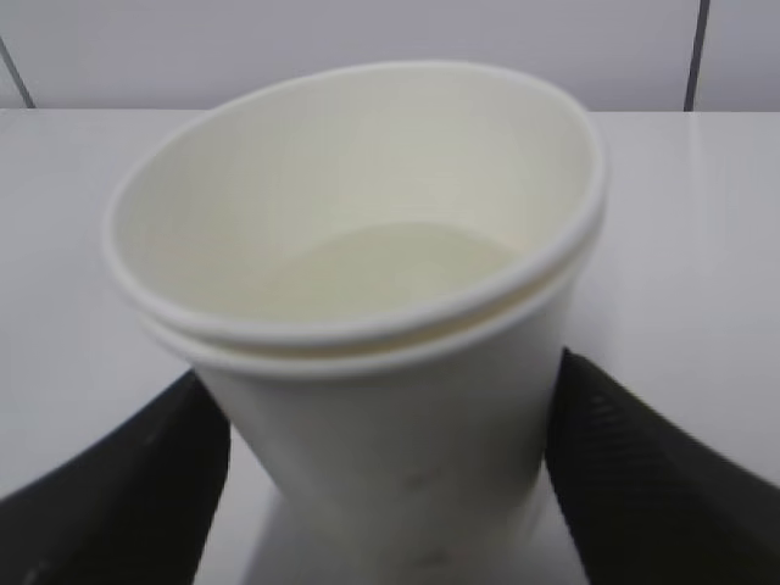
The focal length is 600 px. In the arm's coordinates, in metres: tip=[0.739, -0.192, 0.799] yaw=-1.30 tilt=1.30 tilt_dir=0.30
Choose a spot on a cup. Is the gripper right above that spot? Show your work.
Cup: at (421, 170)
Spot straight below the gripper: (404, 484)
Offset right in the image: about 0.012 m
Offset up in the image: about 0.034 m
Image right, in the arm's axes = (cos(yaw), sin(yaw)) = (cos(-1.30), sin(-1.30)) = (0.267, -0.964)
Image up, in the arm's axes = (-sin(yaw), cos(yaw)) = (0.964, 0.267)
Move = offset right * image right + offset up * image up = 0.012 * (0.267, -0.964) + 0.034 * (0.964, 0.267) = (0.036, -0.002) m
New position = tip + move = (0.739, -0.192) + (0.036, -0.002) = (0.775, -0.194) m
Length of the move = sqrt(0.036^2 + (-0.002)^2) = 0.036 m
Lined up (within 0.02 m)? 0.036 >= 0.02, so no
